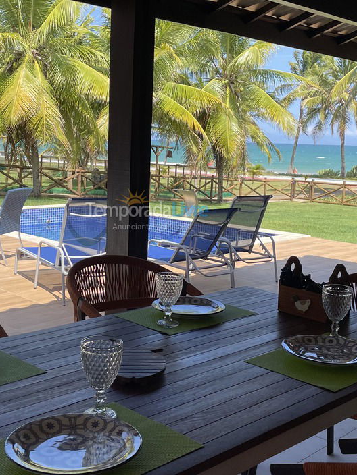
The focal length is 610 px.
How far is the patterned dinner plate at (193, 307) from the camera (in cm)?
211.7
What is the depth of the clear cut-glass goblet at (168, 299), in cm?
187.9
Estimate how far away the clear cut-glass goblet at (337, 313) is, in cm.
180.4
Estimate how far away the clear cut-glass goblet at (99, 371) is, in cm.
122.4
